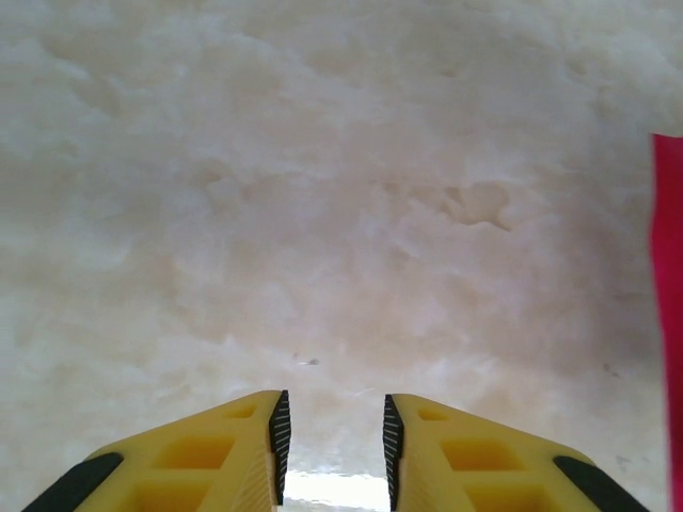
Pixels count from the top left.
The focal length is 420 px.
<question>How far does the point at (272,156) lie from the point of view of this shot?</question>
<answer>Roughly 22.0 cm from the viewpoint.</answer>
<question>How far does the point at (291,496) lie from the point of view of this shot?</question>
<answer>Roughly 21.4 cm from the viewpoint.</answer>
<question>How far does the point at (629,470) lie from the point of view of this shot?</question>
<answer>Roughly 25.0 cm from the viewpoint.</answer>
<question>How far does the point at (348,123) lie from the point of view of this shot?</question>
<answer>Roughly 22.8 cm from the viewpoint.</answer>
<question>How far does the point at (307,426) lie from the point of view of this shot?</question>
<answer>Roughly 21.7 cm from the viewpoint.</answer>
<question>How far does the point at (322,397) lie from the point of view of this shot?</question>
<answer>Roughly 21.9 cm from the viewpoint.</answer>
